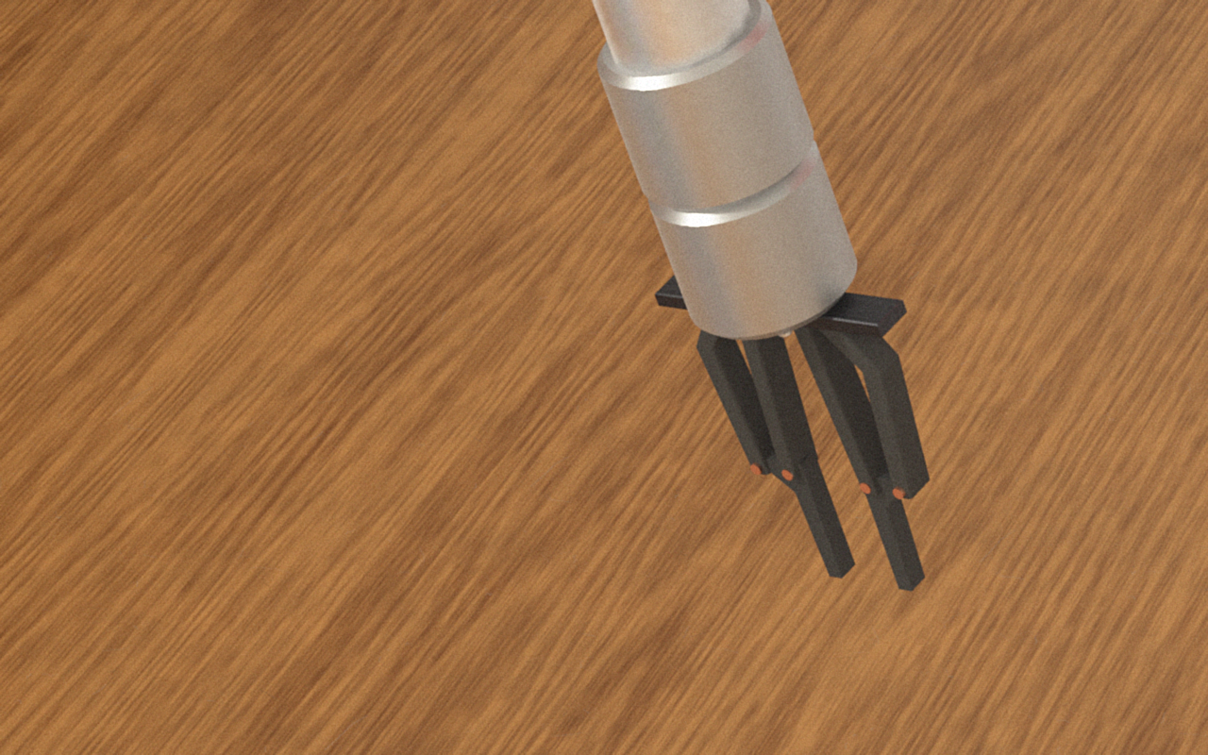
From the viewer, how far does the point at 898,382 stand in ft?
5.909

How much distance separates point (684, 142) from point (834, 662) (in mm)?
1500

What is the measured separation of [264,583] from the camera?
3.342 m

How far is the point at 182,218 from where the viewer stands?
12.374 ft

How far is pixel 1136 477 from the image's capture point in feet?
11.075

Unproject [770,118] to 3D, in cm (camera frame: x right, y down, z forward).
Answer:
(5.7, -8.8, 174.8)

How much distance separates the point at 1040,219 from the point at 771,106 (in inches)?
76.68

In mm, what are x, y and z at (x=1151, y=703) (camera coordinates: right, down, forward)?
(337, 201, 3153)

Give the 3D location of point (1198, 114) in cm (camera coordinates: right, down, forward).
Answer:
(44.0, -19.5, 379.5)

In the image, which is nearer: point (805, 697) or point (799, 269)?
point (799, 269)

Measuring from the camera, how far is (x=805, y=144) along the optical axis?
1.765 m

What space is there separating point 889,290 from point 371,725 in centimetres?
60.6

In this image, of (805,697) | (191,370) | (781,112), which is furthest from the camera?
(191,370)

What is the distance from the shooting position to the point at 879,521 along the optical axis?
1.845m

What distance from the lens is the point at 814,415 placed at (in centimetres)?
347.1

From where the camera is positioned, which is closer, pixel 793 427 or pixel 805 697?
pixel 793 427

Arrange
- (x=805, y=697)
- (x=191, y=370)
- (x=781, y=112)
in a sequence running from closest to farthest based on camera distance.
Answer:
1. (x=781, y=112)
2. (x=805, y=697)
3. (x=191, y=370)

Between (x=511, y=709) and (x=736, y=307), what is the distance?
56.76 inches

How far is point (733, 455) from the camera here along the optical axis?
3.435 meters

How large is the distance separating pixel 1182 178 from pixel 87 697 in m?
0.948

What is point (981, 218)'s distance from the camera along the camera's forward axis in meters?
3.685

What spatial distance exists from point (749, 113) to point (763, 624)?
1.538m
